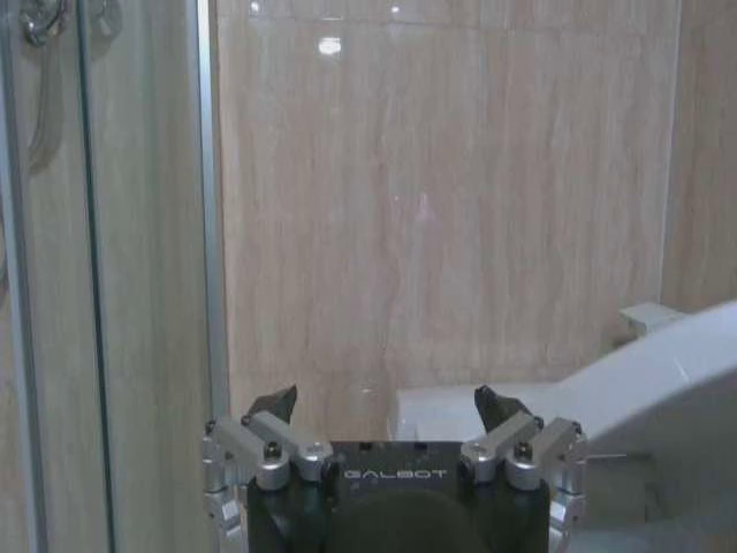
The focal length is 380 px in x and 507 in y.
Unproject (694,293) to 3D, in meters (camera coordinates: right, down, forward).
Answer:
(0.748, 0.018, 0.864)

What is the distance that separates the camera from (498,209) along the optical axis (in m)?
0.856

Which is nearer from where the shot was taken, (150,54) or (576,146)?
(150,54)

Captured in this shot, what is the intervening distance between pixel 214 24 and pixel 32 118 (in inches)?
15.61

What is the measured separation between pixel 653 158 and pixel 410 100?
0.589 metres

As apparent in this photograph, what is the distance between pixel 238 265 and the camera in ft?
2.684

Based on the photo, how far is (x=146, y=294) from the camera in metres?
0.796

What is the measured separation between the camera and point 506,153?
0.846 m

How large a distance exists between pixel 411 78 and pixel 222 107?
405 millimetres

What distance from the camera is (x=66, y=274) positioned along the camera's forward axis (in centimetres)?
78.7

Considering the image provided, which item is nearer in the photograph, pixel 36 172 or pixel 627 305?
pixel 36 172

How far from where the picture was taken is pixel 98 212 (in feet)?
2.560

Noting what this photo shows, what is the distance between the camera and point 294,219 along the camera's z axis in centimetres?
81.9

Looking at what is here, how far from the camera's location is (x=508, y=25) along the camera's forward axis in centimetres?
82.1

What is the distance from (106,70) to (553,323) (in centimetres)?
106.0

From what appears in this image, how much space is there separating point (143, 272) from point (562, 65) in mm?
982

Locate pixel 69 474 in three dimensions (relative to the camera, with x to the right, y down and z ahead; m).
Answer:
(-0.653, 0.309, 0.803)

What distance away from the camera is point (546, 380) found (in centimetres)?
90.9

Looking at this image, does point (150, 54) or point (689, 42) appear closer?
point (150, 54)

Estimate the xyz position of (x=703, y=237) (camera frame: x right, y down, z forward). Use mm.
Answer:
(772, -78, 870)

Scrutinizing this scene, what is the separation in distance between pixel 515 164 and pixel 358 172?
14.06 inches
